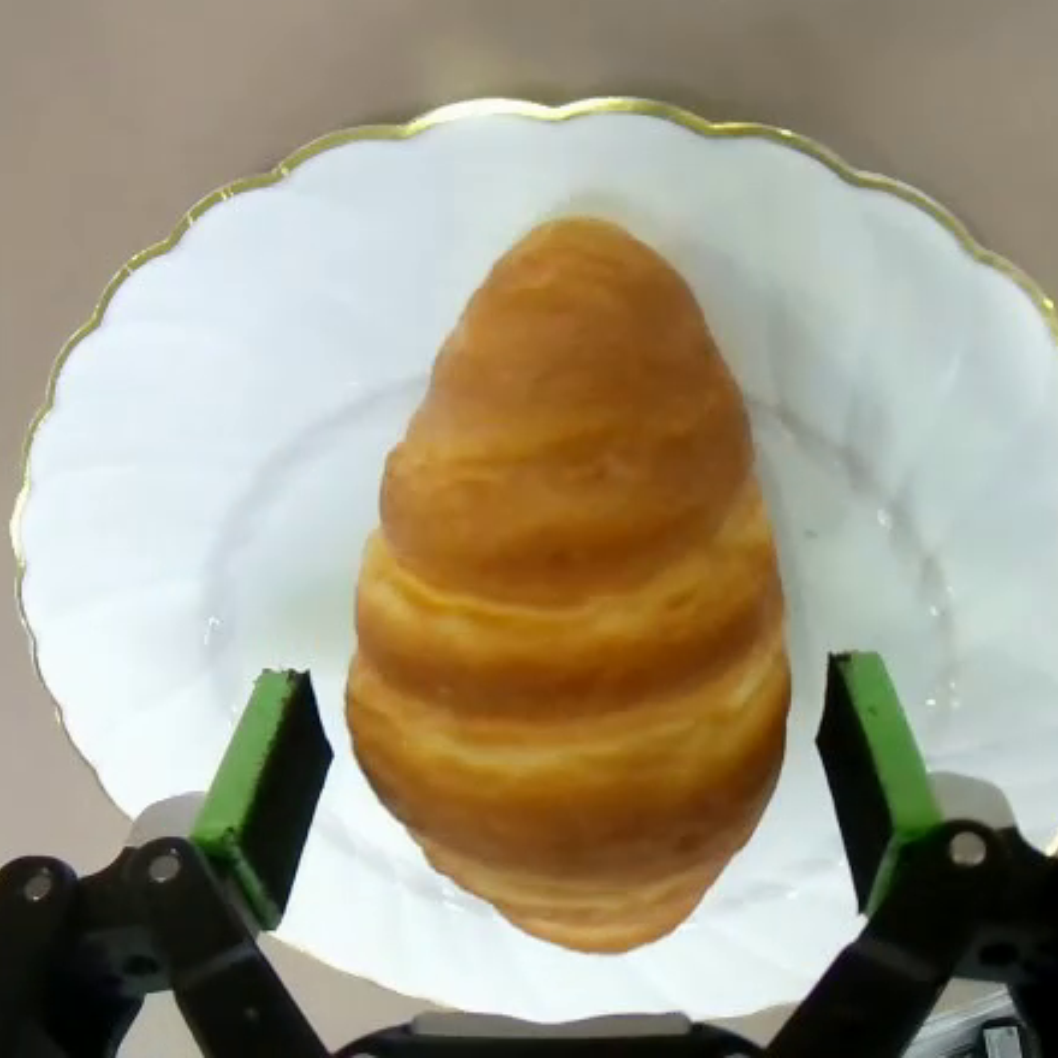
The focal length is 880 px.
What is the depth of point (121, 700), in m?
0.17
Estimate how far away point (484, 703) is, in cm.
10.7
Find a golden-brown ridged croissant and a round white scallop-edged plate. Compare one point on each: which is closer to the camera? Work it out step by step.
Golden-brown ridged croissant: pixel (573, 602), depth ≈ 10.4 cm
Round white scallop-edged plate: pixel (936, 458), depth ≈ 12.8 cm
Compare the depths: 10.4 < 12.8
Answer: golden-brown ridged croissant
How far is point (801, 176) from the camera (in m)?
0.11
